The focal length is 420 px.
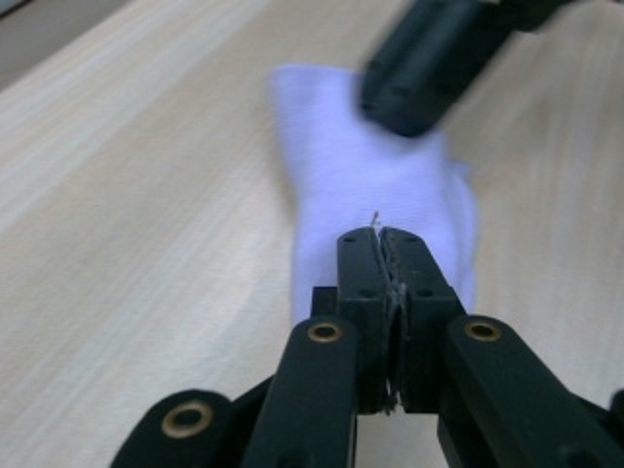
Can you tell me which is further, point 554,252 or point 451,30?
point 554,252

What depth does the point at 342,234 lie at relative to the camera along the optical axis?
0.322 feet

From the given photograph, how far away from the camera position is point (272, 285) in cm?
13.0

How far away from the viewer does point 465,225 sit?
0.405ft

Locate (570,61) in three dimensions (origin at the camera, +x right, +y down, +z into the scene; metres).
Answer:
(0.122, -0.082, 0.190)

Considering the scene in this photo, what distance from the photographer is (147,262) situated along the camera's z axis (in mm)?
132

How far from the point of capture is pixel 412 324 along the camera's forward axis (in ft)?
0.24

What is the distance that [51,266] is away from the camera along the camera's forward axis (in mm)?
130

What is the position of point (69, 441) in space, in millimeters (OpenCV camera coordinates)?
(-59, 51, 108)

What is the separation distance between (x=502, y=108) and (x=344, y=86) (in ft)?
0.29

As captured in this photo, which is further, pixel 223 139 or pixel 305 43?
pixel 305 43

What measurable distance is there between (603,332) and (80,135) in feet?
0.61

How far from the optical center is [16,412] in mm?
111

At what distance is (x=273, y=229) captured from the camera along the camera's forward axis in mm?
140

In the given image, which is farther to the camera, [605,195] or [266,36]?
[266,36]

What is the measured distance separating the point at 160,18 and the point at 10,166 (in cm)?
8.8

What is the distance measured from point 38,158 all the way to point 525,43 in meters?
0.21

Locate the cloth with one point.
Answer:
[359,184]
